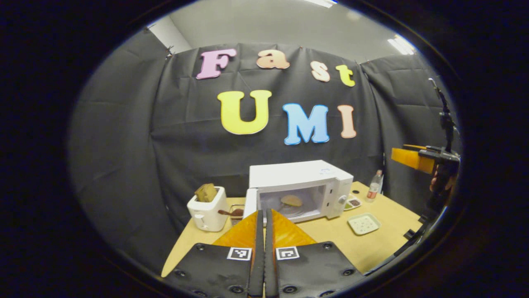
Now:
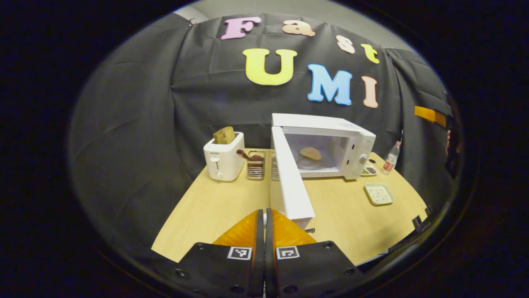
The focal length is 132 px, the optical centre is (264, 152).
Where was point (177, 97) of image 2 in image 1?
[158, 145]
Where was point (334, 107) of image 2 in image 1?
[312, 146]
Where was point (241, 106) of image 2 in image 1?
[220, 156]
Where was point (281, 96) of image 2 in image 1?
[258, 144]
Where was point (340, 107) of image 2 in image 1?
[318, 145]
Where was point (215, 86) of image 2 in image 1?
[193, 136]
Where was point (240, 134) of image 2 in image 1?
[221, 189]
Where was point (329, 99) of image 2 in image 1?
[306, 140]
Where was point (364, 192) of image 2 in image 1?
[348, 225]
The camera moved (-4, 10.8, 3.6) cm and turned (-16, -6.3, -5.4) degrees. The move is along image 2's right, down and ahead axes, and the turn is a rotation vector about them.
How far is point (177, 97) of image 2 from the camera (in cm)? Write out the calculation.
Match in image 1: (158, 145)
Lens distortion: too large to triangulate
Estimated depth ≈ 68.1 cm
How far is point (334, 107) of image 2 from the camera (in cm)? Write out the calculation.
Match in image 1: (312, 146)
Lens distortion: too large to triangulate
Estimated depth ≈ 79.9 cm
